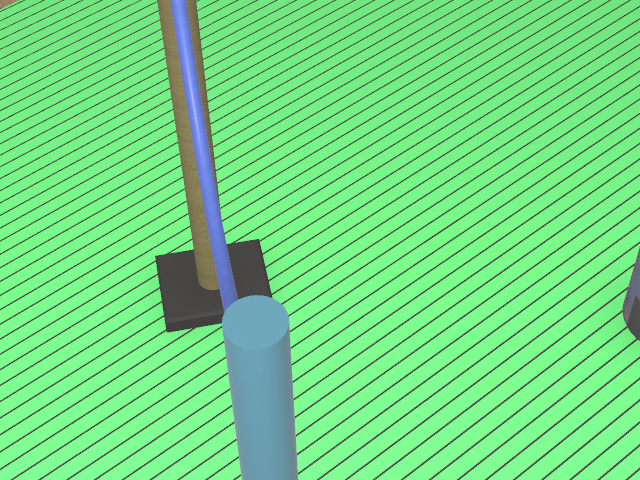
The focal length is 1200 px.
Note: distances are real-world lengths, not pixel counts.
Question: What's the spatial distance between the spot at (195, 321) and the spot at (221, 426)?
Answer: It's about 85 millimeters.

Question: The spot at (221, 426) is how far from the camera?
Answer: I'd estimate 810 millimeters.

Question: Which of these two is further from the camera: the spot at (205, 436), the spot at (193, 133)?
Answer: It's the spot at (205, 436).

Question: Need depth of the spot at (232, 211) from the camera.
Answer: It's 937 millimeters away.

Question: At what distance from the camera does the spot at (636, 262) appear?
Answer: Roughly 820 millimeters.

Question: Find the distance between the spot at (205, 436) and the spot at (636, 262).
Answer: My estimate is 316 millimeters.

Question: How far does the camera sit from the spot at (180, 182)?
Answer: Approximately 958 millimeters.

